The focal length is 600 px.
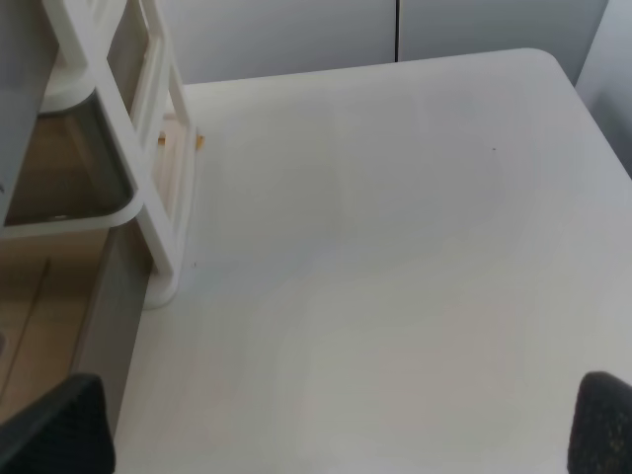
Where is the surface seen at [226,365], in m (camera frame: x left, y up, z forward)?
(0.063, -0.087, 0.411)

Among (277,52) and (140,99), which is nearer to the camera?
(140,99)

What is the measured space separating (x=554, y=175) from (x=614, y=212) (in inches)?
2.29

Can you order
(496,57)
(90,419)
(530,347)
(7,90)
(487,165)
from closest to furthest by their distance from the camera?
(90,419), (7,90), (530,347), (487,165), (496,57)

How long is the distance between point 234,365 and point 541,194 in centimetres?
28.8

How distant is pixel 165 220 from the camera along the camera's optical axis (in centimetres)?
43.1

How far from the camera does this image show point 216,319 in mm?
436

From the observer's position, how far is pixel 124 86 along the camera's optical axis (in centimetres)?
41.7

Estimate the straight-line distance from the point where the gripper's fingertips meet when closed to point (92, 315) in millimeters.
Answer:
257

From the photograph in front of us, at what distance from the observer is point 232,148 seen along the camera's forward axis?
561 mm

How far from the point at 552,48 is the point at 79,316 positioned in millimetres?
618

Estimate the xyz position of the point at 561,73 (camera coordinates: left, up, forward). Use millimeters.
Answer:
(-245, 166, 612)

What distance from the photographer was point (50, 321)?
43.6 cm

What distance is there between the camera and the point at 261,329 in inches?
16.89

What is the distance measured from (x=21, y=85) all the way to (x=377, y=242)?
0.915ft

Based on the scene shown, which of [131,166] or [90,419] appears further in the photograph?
[131,166]

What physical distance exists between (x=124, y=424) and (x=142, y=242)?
1.087 ft

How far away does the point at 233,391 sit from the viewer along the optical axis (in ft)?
1.308

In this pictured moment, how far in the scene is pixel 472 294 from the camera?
44.0 cm

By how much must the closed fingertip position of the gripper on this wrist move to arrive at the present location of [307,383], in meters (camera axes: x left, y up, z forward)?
(0.010, -0.067, 0.279)

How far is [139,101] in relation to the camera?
1.392 feet

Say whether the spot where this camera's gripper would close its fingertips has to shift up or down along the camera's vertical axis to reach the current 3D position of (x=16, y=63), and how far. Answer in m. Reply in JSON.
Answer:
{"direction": "up", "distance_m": 0.110}

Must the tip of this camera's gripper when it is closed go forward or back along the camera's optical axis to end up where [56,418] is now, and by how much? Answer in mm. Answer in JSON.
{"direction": "back", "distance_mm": 23}

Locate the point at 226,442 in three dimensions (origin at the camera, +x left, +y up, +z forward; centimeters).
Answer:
(5.7, -12.7, 37.6)

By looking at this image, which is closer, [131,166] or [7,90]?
[7,90]

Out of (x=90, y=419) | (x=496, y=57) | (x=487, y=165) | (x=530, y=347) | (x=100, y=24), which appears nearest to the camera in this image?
(x=90, y=419)
